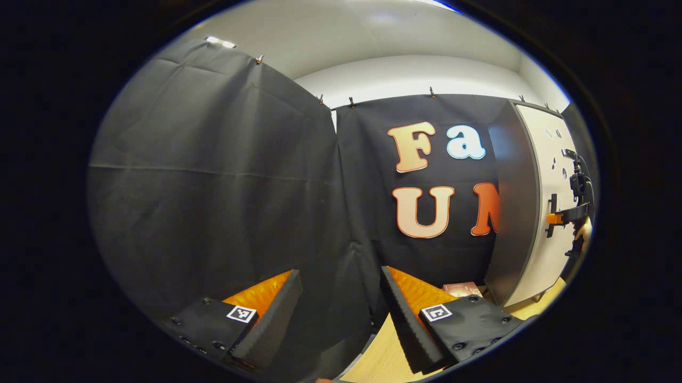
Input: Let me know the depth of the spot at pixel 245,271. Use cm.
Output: roughly 39.9 cm
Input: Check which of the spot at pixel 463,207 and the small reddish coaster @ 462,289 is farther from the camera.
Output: the spot at pixel 463,207
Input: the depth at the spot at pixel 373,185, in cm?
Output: roughly 100.4 cm
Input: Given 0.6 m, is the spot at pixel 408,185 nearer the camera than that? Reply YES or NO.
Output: NO
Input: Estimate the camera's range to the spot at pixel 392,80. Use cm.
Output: roughly 103.2 cm
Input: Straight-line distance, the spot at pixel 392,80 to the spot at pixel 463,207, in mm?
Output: roughly 1183 mm
